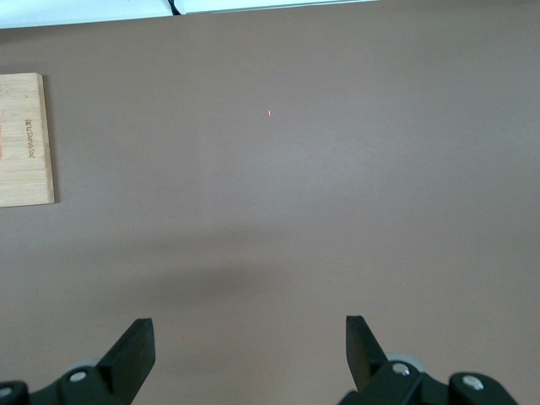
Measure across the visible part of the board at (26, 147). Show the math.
Physical size ≈ 23.9 cm
Opposite edges: (26, 205), (27, 73)
Apparent size = √((27 − 26)² + (205 − 73)²) = 132 px
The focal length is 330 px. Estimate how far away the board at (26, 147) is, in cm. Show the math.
Depth = focal length × physical size ÷ apparent size = 330 × 23.9 ÷ 132 = 59.7 cm
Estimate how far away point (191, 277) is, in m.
0.619
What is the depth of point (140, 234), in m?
0.615
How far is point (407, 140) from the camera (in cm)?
61.1
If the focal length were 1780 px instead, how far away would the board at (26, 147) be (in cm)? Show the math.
Depth = focal length × physical size ÷ apparent size = 1780 × 23.9 ÷ 132 = 322.3 cm
